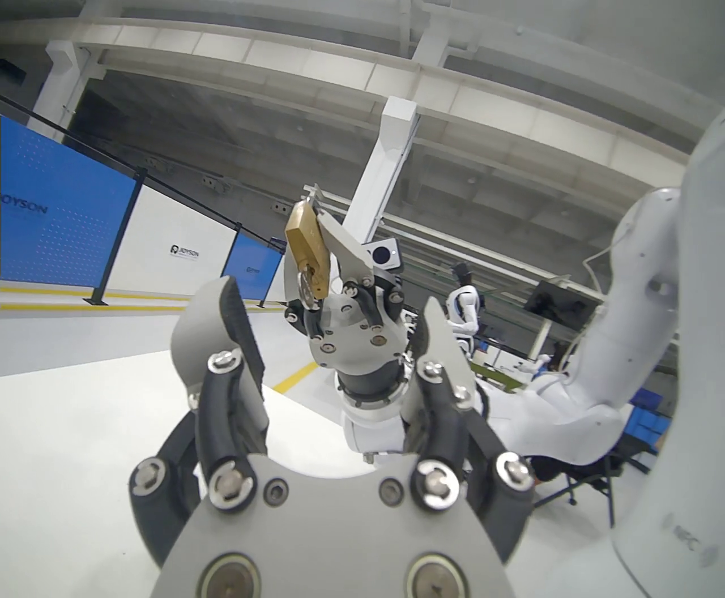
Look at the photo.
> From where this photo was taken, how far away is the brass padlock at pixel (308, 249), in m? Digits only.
0.17
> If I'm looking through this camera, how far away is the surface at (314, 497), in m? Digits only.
0.07
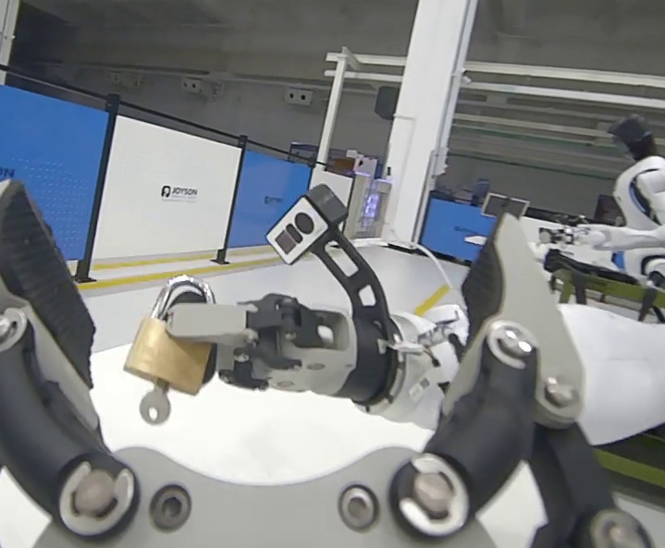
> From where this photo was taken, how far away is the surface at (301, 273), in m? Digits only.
4.08
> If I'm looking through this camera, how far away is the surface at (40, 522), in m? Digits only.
0.37
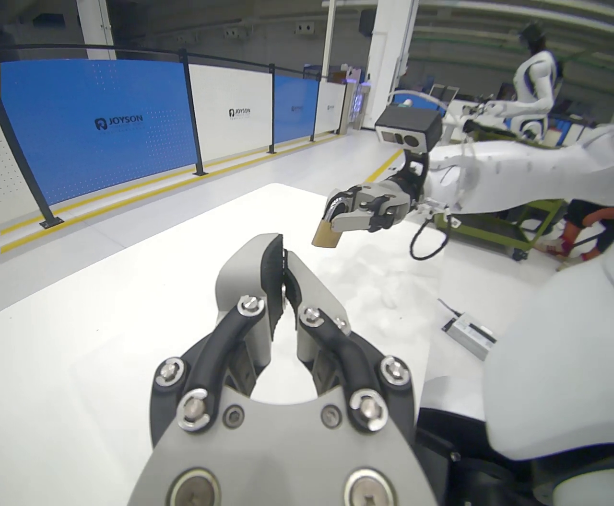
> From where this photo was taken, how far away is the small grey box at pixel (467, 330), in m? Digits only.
1.03
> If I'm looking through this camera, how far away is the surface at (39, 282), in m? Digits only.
1.14
